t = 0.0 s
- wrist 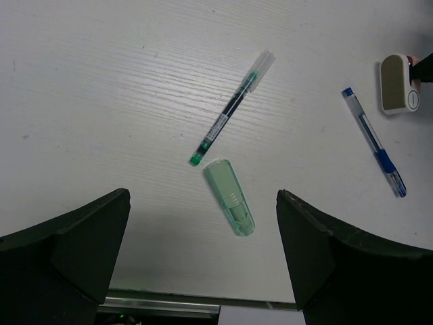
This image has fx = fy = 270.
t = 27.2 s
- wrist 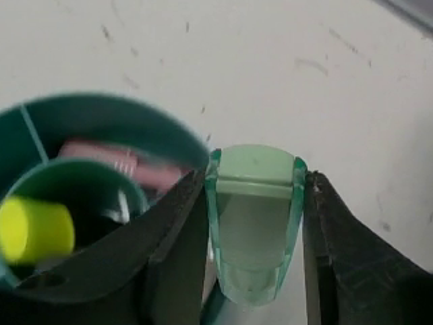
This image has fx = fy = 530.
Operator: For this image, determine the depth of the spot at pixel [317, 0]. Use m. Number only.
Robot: 0.430
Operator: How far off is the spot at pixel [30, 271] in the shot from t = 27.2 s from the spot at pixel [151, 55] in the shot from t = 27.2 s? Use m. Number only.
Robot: 0.208
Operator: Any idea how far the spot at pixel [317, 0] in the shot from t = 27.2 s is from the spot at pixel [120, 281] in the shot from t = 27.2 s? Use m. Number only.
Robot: 0.398
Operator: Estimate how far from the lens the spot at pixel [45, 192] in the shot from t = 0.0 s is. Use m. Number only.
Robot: 0.246
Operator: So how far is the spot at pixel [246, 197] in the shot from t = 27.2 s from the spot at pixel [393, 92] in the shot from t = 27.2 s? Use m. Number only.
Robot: 0.311
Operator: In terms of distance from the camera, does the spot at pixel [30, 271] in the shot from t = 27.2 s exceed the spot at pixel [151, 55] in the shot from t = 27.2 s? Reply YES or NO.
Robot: NO.
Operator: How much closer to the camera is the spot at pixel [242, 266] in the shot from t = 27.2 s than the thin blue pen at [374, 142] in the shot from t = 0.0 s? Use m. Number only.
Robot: 0.149
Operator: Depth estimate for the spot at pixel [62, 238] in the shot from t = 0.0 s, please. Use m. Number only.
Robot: 0.085
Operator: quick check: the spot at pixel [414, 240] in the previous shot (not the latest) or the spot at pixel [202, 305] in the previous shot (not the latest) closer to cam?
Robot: spot at pixel [202, 305] in the previous shot (not the latest)
